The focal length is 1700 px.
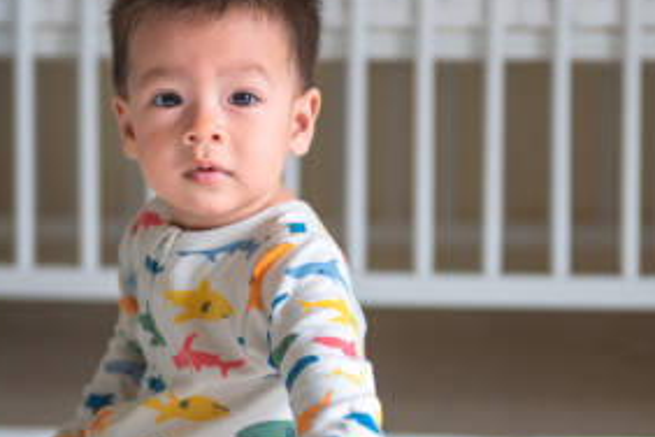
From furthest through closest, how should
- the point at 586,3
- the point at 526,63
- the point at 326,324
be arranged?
the point at 526,63
the point at 586,3
the point at 326,324

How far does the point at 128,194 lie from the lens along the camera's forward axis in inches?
107

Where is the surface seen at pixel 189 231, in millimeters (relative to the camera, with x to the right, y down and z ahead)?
(-88, 8, 1079)

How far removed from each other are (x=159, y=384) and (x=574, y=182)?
1978 millimetres

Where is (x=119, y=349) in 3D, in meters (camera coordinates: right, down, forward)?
(-0.14, 0.09, 1.17)

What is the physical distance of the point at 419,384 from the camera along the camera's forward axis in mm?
2068

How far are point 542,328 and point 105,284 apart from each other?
36.4 inches

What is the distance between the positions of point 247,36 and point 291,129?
7 centimetres

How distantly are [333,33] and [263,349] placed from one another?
83 centimetres

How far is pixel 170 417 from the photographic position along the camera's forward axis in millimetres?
1058

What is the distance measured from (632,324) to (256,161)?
5.42ft

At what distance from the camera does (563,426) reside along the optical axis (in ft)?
5.92

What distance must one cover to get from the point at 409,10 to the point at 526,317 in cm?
98

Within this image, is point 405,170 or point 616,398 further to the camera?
point 405,170

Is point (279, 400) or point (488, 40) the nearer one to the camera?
point (279, 400)

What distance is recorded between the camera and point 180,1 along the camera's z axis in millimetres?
1026

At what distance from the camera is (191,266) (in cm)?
106

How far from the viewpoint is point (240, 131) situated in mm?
1022

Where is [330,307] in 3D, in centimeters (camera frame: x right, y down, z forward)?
(0, 5, 95)

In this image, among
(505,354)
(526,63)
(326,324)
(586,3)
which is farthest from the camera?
(526,63)

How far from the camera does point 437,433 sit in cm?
177

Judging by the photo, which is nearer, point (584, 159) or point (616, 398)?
point (616, 398)

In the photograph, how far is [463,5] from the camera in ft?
5.81
